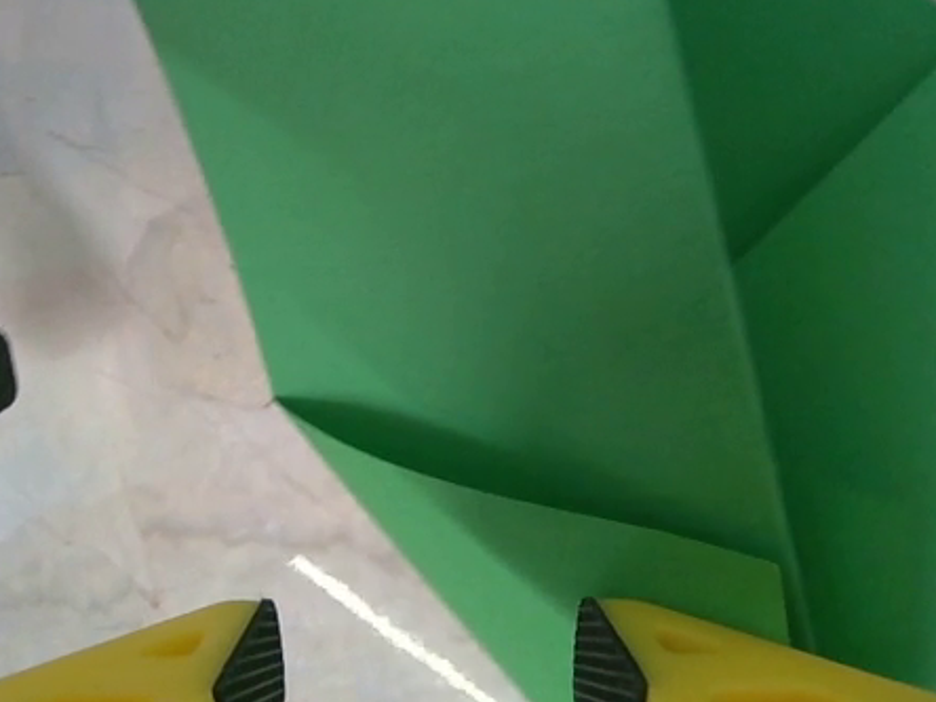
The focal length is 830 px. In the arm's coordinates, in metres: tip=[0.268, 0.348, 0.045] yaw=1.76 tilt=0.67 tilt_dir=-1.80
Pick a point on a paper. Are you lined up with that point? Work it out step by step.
Paper: pixel (445, 138)
Spot straight below the gripper: (557, 537)
Offset right in the image ≈ -0.018 m
Offset up in the image ≈ 0.056 m
Image right, in the arm's axes = (cos(yaw), sin(yaw)) = (cos(1.76), sin(1.76)) = (-0.188, 0.982)
Image up, in the arm's axes = (-sin(yaw), cos(yaw)) = (-0.982, -0.188)
Move = offset right · image right + offset up · image up = -0.018 · (-0.188, 0.982) + 0.056 · (-0.982, -0.188) = (-0.052, -0.028) m
New position = tip + move = (0.268, 0.348) + (-0.052, -0.028) = (0.216, 0.320) m
Length of the move = √((-0.052)² + (-0.028)²) = 0.059 m
Lined up (within 0.02 m)? 0.059 ≥ 0.02, so no
